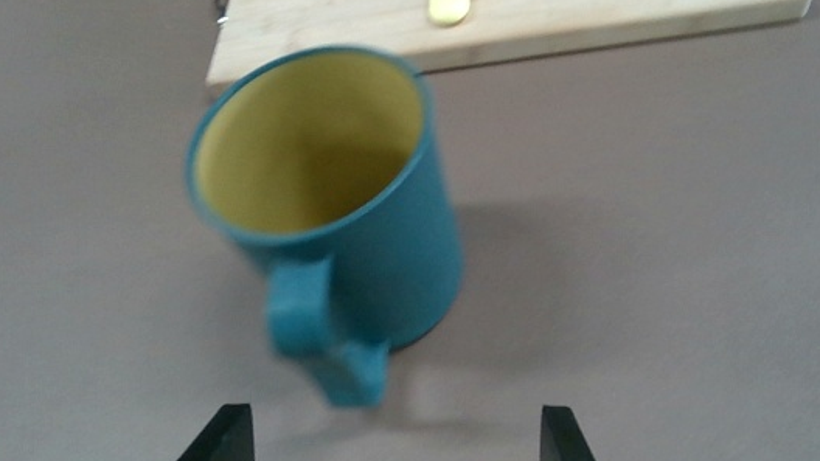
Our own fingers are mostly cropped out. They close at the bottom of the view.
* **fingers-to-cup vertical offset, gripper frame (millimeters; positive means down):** -63
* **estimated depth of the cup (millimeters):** 274
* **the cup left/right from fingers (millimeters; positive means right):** -38
